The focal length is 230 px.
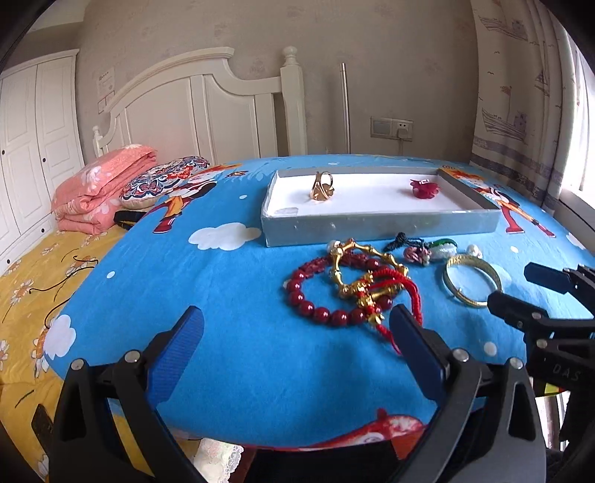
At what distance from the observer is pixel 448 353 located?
64mm

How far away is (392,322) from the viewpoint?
0.349 feet

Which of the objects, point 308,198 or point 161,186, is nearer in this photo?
point 308,198

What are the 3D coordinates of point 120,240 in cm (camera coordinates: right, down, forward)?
(-26.4, -0.6, 27.0)

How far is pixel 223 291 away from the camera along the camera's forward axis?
0.581 feet

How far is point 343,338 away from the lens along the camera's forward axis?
0.439ft

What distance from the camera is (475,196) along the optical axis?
250mm

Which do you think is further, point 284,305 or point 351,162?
point 351,162

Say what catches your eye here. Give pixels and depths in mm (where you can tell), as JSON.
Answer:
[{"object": "red cord bracelet", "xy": [402, 293]}, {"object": "tray", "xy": [372, 224], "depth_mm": 209}]

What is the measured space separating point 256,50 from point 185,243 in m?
0.935

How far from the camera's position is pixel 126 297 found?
172mm

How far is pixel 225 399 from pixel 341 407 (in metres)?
0.063

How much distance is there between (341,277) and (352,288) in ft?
0.067

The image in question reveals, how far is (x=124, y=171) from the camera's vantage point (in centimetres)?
82.3

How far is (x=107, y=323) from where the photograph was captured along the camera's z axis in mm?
144

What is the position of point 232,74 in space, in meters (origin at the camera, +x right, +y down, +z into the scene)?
(-0.271, -0.720, 0.747)

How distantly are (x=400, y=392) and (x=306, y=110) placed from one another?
0.950 m

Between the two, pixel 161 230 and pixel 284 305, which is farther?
pixel 161 230
